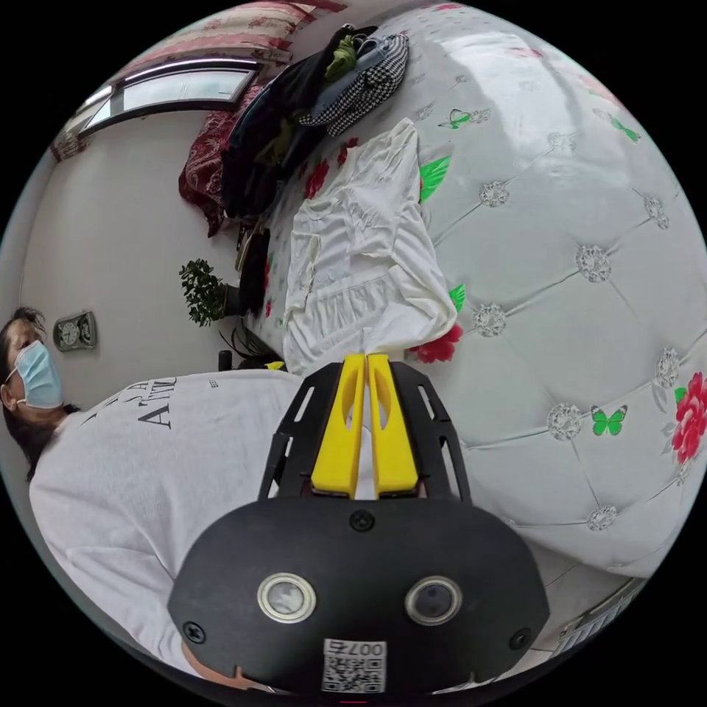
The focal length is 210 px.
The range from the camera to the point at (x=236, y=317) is 1396mm.
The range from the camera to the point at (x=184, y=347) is 1252mm.
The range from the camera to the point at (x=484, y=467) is 173mm.
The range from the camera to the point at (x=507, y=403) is 159mm.
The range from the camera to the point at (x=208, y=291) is 1003mm.
